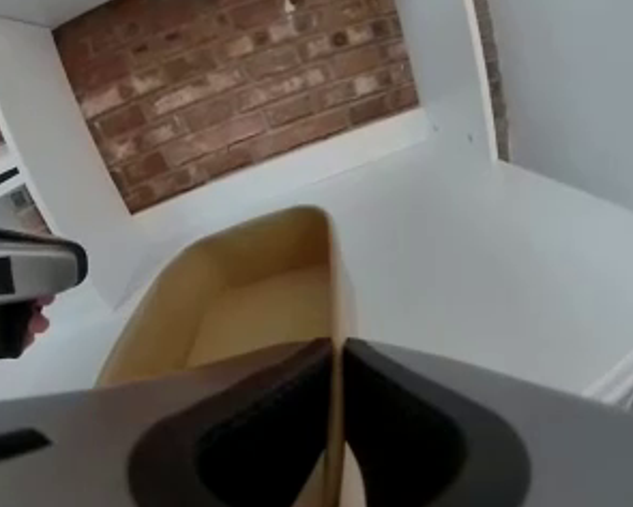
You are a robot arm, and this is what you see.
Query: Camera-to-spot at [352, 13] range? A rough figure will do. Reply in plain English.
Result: The camera is separated from the spot at [352, 13] by 61 centimetres.
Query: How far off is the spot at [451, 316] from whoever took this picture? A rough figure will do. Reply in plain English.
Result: The camera is separated from the spot at [451, 316] by 31 centimetres.
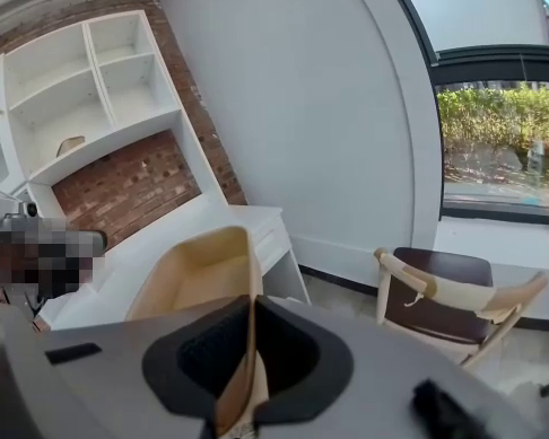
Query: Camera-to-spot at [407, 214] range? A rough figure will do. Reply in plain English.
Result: The camera is separated from the spot at [407, 214] by 59 centimetres.
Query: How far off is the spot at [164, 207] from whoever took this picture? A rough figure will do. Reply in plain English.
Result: The camera is separated from the spot at [164, 207] by 88 centimetres.
